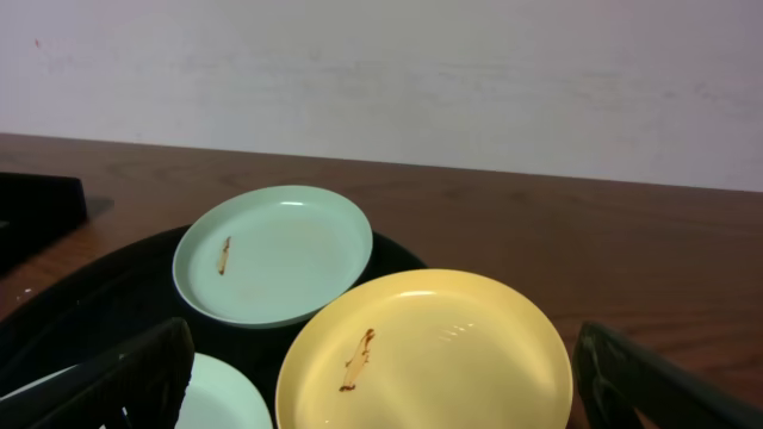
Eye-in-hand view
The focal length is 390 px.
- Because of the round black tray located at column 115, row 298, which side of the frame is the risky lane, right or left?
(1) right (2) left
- 2
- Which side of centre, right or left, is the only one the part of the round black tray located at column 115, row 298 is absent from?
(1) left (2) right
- 2
